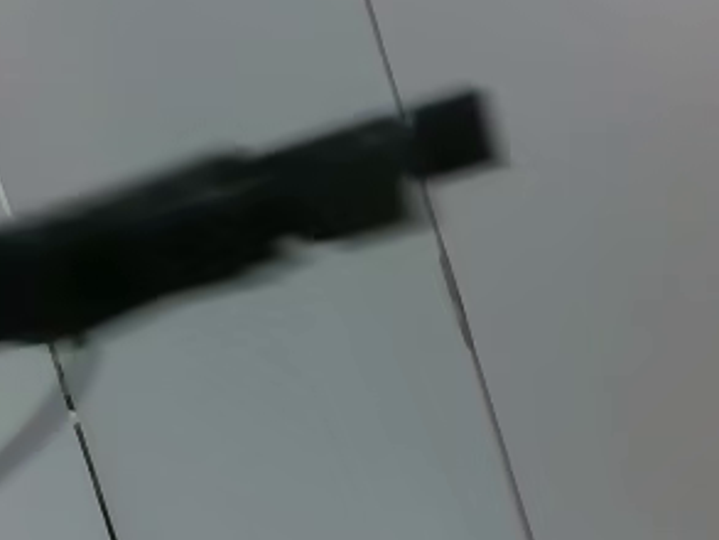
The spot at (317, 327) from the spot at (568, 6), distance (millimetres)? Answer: 251
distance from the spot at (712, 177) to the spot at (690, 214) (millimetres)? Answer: 20
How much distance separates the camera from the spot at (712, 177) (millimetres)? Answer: 606
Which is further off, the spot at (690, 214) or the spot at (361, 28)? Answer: spot at (361, 28)
